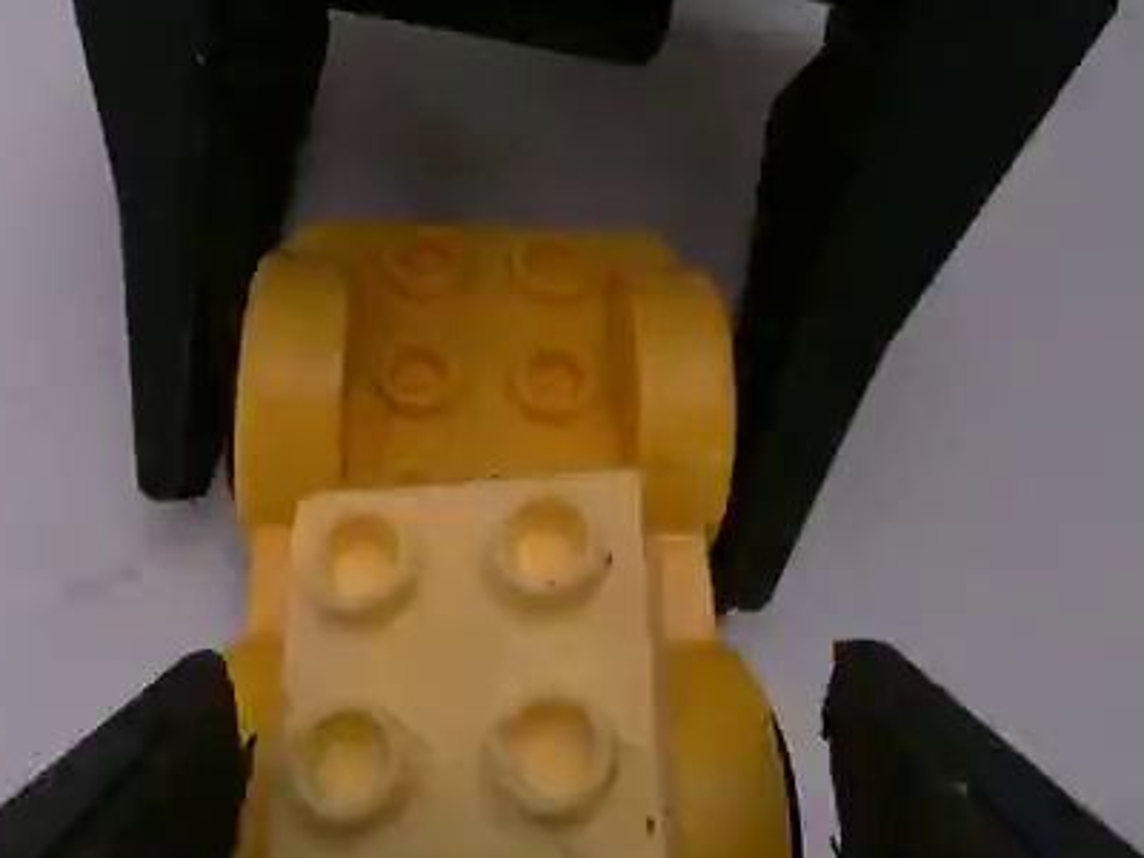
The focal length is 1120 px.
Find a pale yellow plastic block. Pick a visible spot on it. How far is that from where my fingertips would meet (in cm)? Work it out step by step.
Where the fingertips would meet: at (539, 710), depth ≈ 9.5 cm
Pale yellow plastic block: at (461, 767), depth ≈ 8.9 cm
Ahead = object depth - fingertip depth = 8.9 - 9.5 = -0.6 cm
Right of the fingertips ≈ -0.6 cm
Down from the fingertips ≈ 0.3 cm
Total distance = √(ahead² + right² + down²) = √((-0.6)² + (-0.6)² + 0.3²) = 0.9 cm
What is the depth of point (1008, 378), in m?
0.166
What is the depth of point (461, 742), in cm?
9.0
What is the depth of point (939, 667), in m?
0.143
